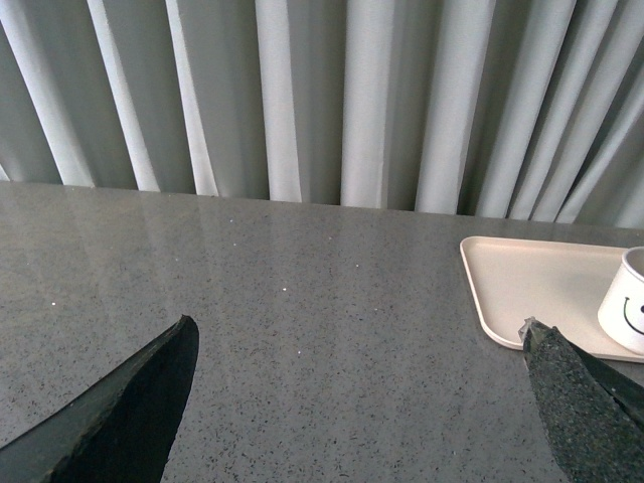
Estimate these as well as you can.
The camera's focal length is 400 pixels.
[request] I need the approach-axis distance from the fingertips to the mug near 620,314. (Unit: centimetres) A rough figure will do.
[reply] 25
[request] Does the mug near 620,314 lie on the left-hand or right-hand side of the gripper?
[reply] right
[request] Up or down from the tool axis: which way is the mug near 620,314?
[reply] down
